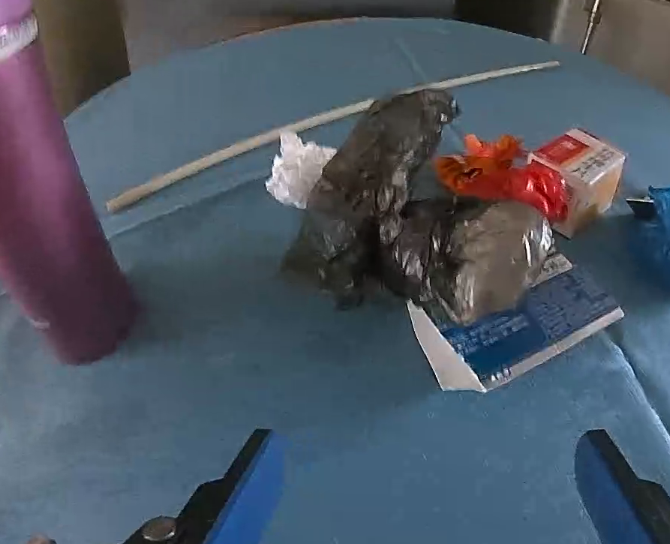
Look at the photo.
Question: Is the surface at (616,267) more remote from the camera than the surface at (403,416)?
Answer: yes

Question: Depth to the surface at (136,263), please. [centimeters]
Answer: 28.4 cm

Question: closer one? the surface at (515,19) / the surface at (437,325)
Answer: the surface at (437,325)

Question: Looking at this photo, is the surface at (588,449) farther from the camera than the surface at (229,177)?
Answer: no

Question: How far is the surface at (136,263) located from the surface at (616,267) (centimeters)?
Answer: 32.1 cm

